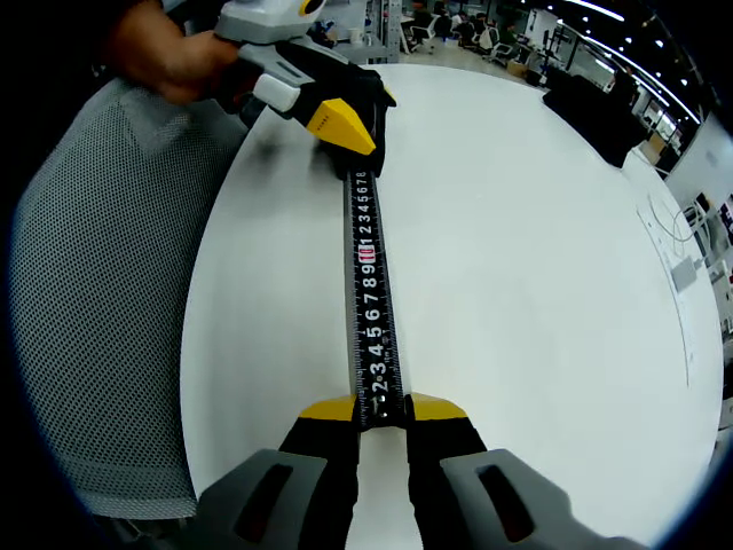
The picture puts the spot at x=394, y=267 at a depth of 158 millimeters.
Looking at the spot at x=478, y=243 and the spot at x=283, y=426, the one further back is the spot at x=478, y=243.
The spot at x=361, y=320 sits 132 millimeters from the camera.
